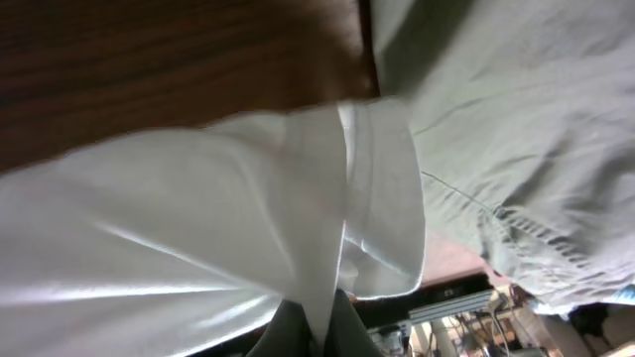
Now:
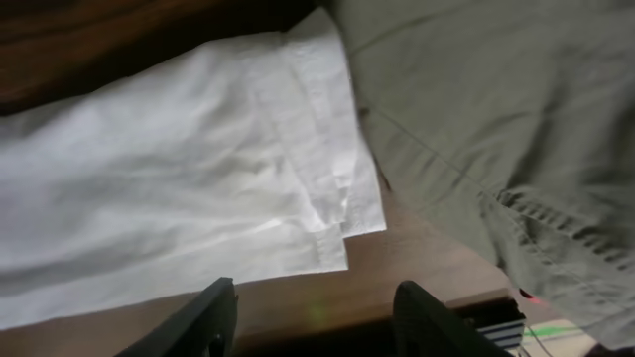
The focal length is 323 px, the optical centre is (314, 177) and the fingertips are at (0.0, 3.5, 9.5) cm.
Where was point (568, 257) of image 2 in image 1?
[539, 253]
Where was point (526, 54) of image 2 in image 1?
[546, 118]
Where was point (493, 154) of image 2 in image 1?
[499, 183]
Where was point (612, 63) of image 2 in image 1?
[612, 127]
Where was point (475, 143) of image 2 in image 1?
[486, 177]
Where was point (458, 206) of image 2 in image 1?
[463, 221]
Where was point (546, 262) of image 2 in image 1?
[520, 254]
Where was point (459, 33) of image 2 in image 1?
[498, 108]
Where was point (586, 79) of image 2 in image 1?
[589, 137]
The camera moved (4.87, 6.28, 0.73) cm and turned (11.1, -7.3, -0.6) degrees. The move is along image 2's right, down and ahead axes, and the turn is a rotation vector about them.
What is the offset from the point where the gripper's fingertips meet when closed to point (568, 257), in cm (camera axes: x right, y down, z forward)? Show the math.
Same point in image 1: (539, 253)
Lens distortion: small
With the camera's turn undone = (539, 253) rotated by (-11.1, 7.3, 0.6) degrees = (626, 339)
Shift in y = 339 - 257 = 82 px
Pixels from centre = 339 - 177 = 162 px
Depth = (focal length * move down - pixels from centre * move ahead) / shift = (323 * 6.28 - 162 * 0.73) / 82 = (2028.44 - 118.26) / 82 = 1910.18 / 82 = 23.3 cm
Right of the camera ≈ 18.5 cm
Down from the camera ≈ 5.8 cm
Offset = (right, down, depth) - fingertips = (18.5, 5.8, 23.3) - (0.0, 3.5, 9.5) = (18.5, 2.3, 13.8) cm
Would the fingertips close on that exact spot? no
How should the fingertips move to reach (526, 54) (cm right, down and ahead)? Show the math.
Same point in image 1: (546, 118)
Lens distortion: small
With the camera's turn undone = (546, 118) rotated by (-11.1, 7.3, 0.6) degrees = (611, 181)
Shift in y = 181 - 54 = 127 px
Pixels from centre = 181 - 177 = 4 px
Depth = (focal length * move down - pixels from centre * move ahead) / shift = (323 * 6.28 - 4 * 0.73) / 127 = (2028.44 - 2.92) / 127 = 2025.52 / 127 = 15.9 cm
Right of the camera = (x - centre x) * depth / focal length = (526 - 314) * 15.9 / 323 = 10.4 cm
Down from the camera = (y - centre y) * depth / focal length = (54 - 177) * 15.9 / 323 = -6.1 cm
Offset = (right, down, depth) - fingertips = (10.4, -6.1, 15.9) - (0.0, 3.5, 9.5) = (10.4, -9.6, 6.4) cm
Would the fingertips close on that exact spot? no
